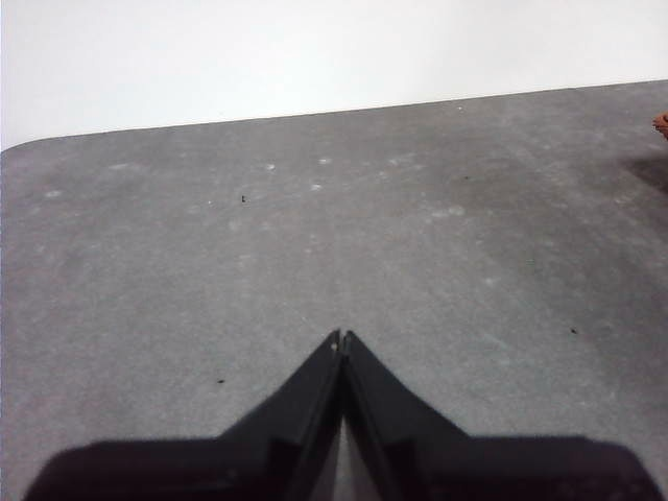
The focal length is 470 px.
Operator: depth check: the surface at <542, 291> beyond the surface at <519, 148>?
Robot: nope
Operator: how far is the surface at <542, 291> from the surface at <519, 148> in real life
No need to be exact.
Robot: 27 cm
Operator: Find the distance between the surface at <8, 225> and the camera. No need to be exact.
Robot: 46 cm
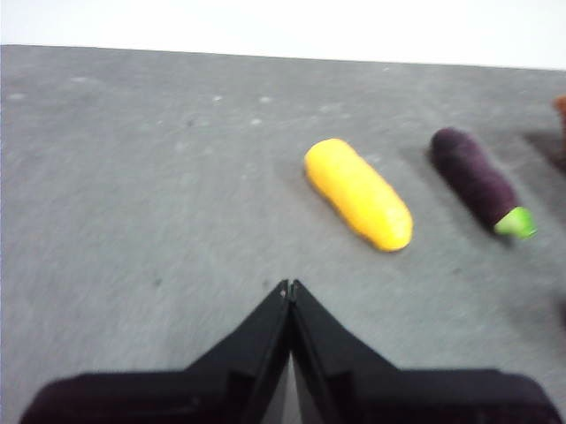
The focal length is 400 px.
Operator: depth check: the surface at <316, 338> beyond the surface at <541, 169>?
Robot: nope
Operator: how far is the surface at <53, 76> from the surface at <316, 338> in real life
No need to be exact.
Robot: 59 cm
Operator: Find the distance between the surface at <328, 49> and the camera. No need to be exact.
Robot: 69 cm
